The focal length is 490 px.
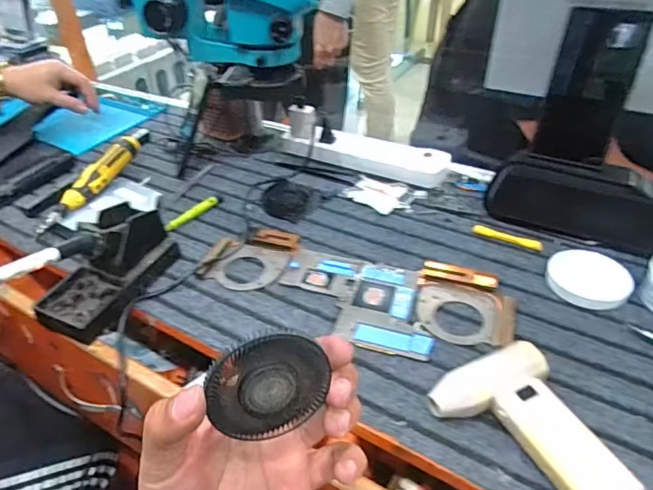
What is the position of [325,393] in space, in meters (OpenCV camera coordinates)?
(-0.001, 0.073, 0.242)

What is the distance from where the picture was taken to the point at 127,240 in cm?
53.9

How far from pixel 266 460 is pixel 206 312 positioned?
0.953 ft

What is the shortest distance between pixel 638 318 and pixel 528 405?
7.86 inches

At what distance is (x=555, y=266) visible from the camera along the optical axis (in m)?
0.565

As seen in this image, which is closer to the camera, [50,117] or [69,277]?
[69,277]

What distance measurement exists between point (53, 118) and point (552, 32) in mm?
805

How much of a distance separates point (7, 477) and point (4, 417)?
77 millimetres

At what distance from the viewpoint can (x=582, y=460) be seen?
37.7 cm

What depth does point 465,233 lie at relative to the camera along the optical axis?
0.637 m

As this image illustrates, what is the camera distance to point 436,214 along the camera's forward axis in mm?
667

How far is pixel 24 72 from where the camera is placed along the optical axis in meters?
0.808

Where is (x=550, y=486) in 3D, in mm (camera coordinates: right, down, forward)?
(169, 183, 384)

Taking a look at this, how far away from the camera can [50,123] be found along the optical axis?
860 millimetres

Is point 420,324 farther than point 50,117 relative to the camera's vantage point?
No

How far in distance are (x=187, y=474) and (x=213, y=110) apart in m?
0.704

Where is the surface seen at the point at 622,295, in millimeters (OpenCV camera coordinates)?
(306, 53, 531)

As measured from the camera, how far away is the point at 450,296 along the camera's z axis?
0.545 metres

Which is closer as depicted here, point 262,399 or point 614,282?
point 262,399

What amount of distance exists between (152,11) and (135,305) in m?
0.372

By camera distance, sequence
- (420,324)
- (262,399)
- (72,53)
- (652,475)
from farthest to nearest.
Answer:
(72,53) > (420,324) > (652,475) > (262,399)

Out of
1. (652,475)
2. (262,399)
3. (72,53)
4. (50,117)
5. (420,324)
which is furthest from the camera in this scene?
(72,53)

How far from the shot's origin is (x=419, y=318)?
0.519 meters
